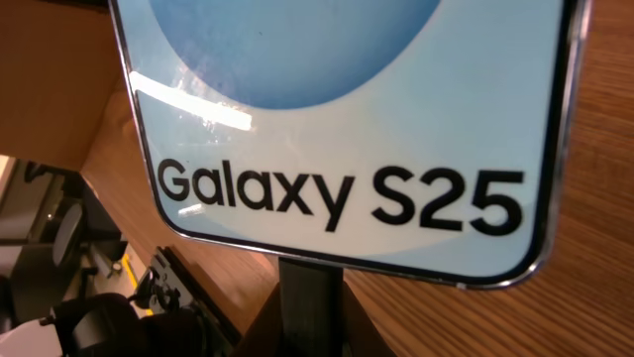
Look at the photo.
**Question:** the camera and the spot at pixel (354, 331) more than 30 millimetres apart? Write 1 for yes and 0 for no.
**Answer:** 1

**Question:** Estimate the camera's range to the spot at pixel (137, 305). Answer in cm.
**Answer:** Somewhere near 43.0 centimetres.

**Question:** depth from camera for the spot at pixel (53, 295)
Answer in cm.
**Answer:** Around 212.0 centimetres.

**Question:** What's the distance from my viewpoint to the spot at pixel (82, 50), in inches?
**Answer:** Roughly 24.1 inches.

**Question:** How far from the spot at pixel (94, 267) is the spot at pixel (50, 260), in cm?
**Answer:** roughly 25.7 centimetres

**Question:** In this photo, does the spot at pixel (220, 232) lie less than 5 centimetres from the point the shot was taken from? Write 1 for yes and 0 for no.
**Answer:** 0

